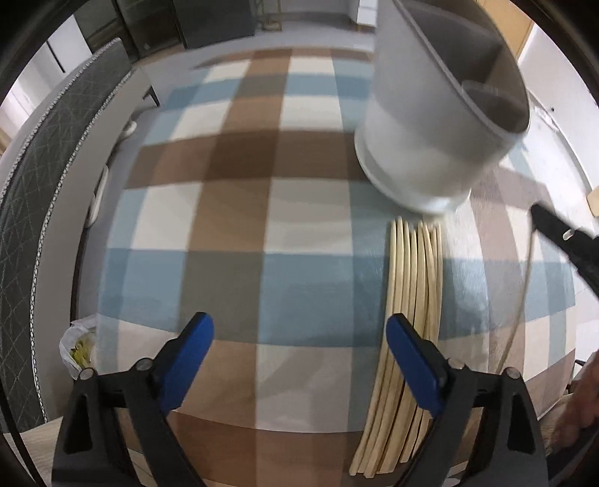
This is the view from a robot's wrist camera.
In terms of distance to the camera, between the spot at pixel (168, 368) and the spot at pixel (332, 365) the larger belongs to the spot at pixel (332, 365).
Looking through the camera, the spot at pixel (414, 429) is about 118mm away.
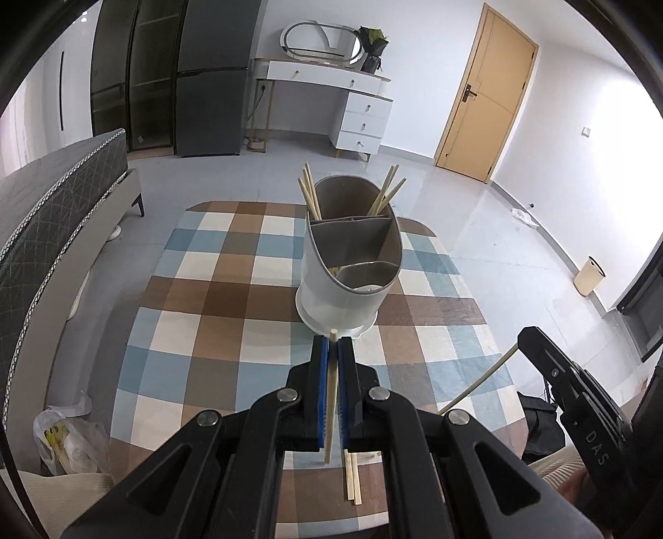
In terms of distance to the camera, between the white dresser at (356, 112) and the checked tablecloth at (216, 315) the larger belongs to the white dresser.
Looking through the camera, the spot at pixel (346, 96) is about 1470mm away.
